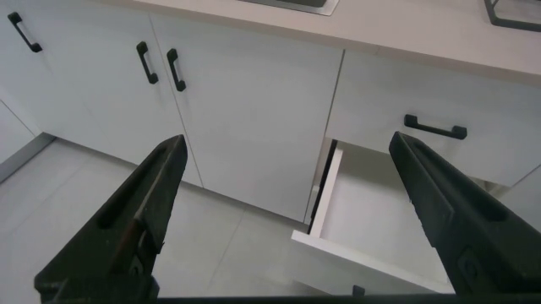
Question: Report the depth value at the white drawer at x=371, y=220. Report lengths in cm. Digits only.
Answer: 66.7

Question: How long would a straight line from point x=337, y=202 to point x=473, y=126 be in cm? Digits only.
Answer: 33.4

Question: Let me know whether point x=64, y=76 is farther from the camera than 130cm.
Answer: No

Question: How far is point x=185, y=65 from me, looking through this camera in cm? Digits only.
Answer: 59.6

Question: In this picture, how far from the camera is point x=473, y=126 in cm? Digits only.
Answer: 46.7

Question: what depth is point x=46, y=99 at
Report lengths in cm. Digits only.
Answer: 93.3

